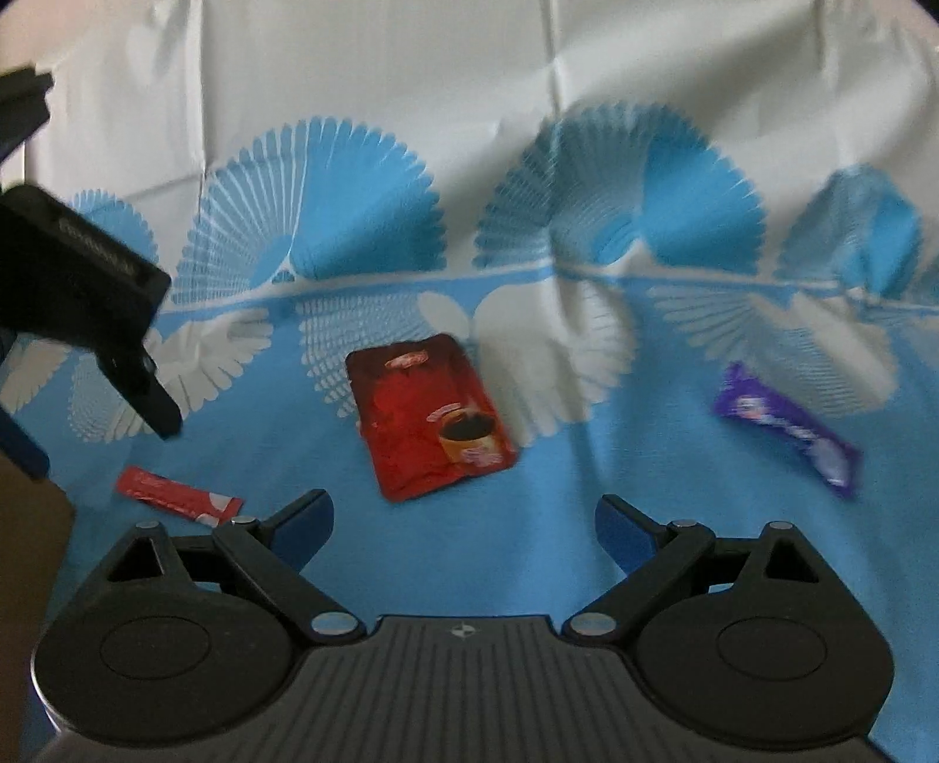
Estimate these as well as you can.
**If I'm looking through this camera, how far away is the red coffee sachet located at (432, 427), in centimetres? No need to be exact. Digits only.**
25

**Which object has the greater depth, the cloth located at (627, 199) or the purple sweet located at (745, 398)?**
cloth

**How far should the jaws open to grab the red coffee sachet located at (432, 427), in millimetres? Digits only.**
78

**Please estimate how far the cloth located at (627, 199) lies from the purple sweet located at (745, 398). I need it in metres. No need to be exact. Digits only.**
0.19

